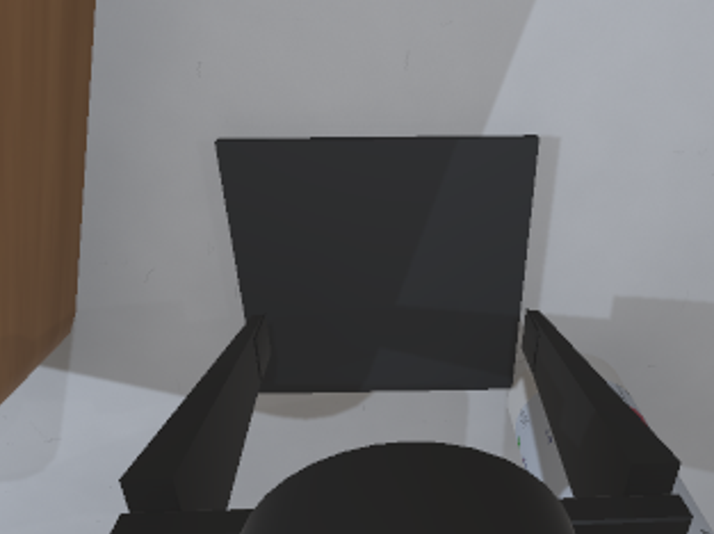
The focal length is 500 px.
* **left or right from the fingertips to the spot at x=176, y=170:** Left
* **end effector tip to the tile distance:** 3 centimetres
* **Vertical direction from the gripper axis to the spot at x=176, y=170 in wrist view:** Up
